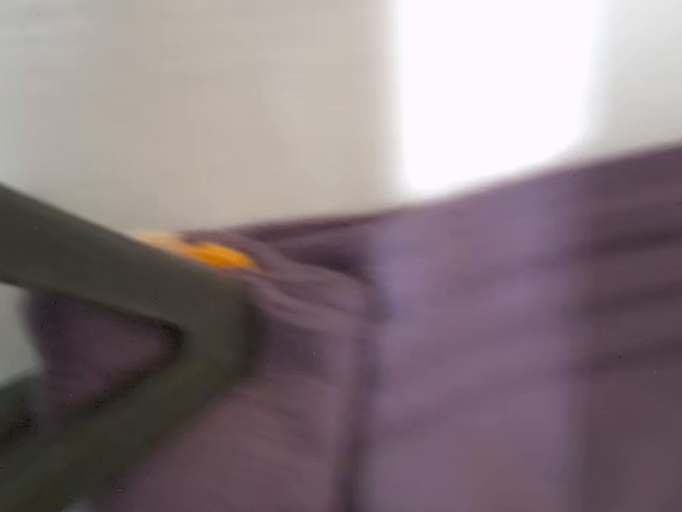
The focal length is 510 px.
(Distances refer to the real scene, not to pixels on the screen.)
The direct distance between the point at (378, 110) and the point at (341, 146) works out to 0.9 centimeters.
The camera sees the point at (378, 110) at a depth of 10.3 centimeters.
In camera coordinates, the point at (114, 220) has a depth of 10.9 centimeters.
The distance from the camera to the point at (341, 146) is 10.4 centimeters.
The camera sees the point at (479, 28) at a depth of 10.0 centimeters.
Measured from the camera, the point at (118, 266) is 6.8 centimeters away.
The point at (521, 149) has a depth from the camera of 10.3 centimeters.
